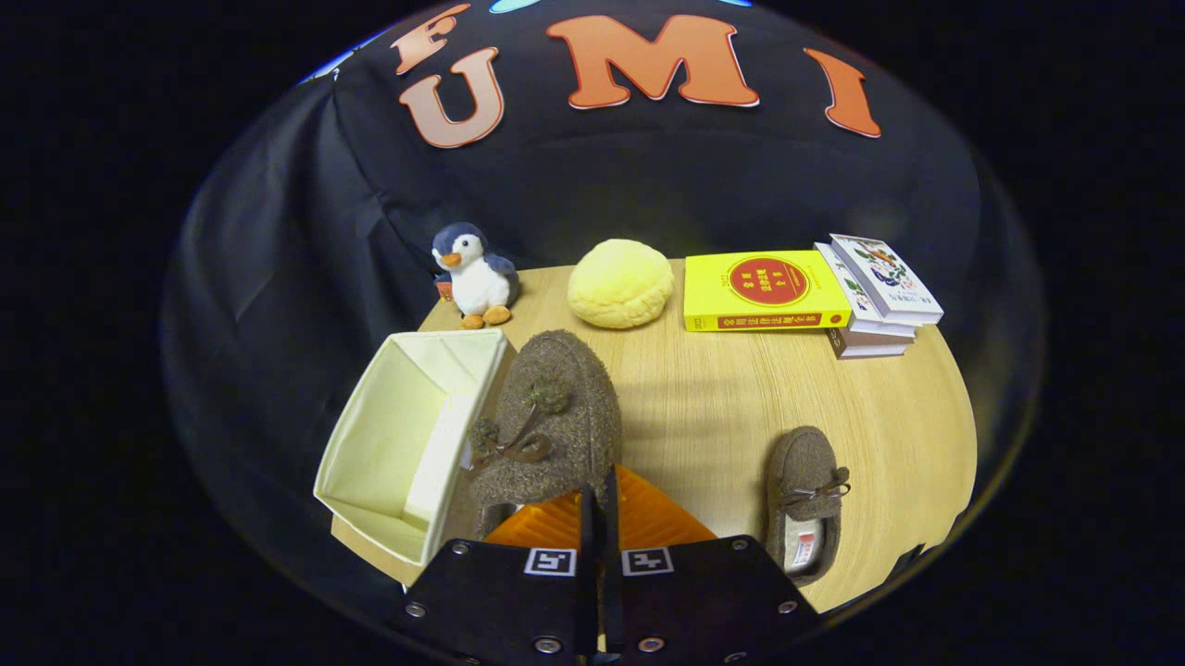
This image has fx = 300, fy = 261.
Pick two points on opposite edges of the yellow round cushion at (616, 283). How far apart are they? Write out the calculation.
Actual span ≈ 15.7 cm
Opposite edges: (574, 266), (666, 304)
Span in the image = sqrt((666 - 574)^2 + (304 - 266)^2) = 100 px
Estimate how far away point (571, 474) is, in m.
0.12
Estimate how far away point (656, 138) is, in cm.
45.0
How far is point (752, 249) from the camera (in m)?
0.60
